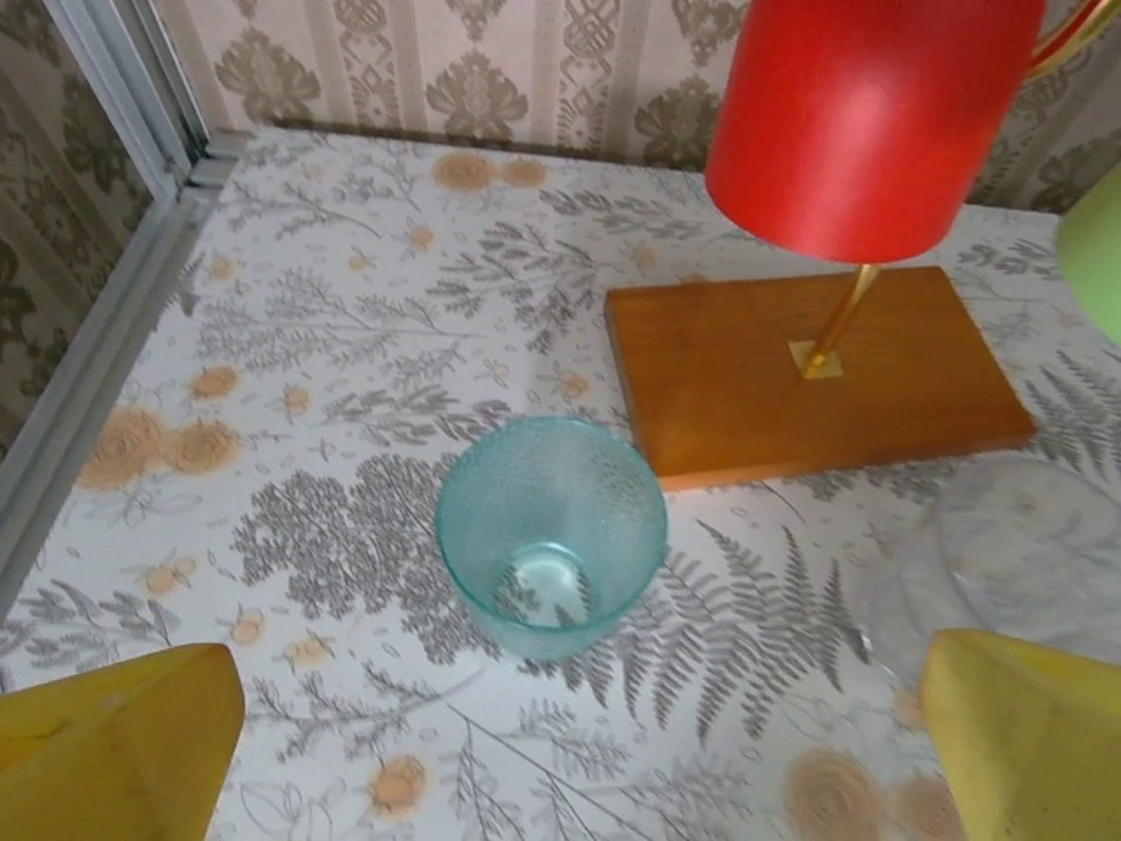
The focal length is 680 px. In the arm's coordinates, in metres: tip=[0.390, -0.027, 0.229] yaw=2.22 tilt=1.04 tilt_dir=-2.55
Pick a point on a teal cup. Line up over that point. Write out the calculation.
Teal cup: pixel (552, 531)
Spot straight below the gripper: (531, 802)
Offset right in the image ≈ 0.007 m
Offset up in the image ≈ 0.108 m
Image right, in the arm's axes = (cos(yaw), sin(yaw)) = (cos(2.22), sin(2.22)) = (-0.605, 0.797)
Image up, in the arm's axes = (-sin(yaw), cos(yaw)) = (-0.797, -0.605)
Move = offset right * image right + offset up * image up = 0.007 * (-0.605, 0.797) + 0.108 * (-0.797, -0.605) = (-0.090, -0.060) m
Target = tip + move = (0.390, -0.027) + (-0.090, -0.060) = (0.300, -0.087) m
Distance to move = sqrt((-0.090)^2 + (-0.060)^2) = 0.108 m
Already lined up (within 0.02 m)? 0.108 >= 0.02, so no
